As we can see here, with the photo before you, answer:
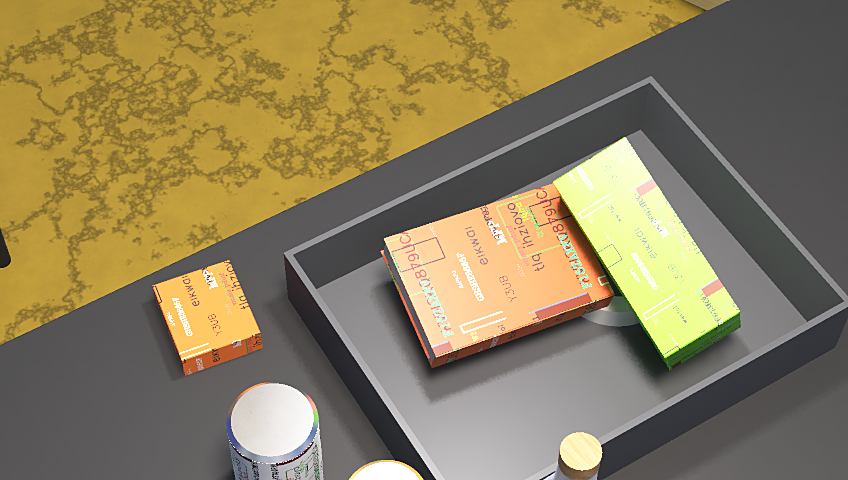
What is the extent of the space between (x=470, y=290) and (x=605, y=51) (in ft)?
4.723

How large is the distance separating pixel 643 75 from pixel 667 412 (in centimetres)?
43.0

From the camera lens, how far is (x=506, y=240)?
4.744 ft

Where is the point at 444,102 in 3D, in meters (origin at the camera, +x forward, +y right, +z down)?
(2.716, 0.034, -0.230)

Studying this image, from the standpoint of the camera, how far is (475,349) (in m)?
1.416

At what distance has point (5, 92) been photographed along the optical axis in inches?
106.89

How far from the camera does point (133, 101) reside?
2708mm

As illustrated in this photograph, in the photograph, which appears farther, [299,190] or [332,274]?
[299,190]

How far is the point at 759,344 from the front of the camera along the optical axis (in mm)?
1468

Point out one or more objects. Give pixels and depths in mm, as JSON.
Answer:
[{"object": "box", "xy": [207, 317], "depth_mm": 1448}, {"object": "can", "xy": [274, 434], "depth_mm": 1290}]

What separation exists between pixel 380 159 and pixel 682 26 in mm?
1018

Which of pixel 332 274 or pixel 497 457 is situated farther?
pixel 332 274

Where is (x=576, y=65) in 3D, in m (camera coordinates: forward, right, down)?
(2.766, 0.260, -0.298)

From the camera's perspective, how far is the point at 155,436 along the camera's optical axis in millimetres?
1410

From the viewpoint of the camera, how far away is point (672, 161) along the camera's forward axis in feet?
5.177

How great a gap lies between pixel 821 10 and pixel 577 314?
49.2 cm

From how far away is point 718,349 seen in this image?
1.465 m

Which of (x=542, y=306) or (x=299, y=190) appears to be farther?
(x=299, y=190)
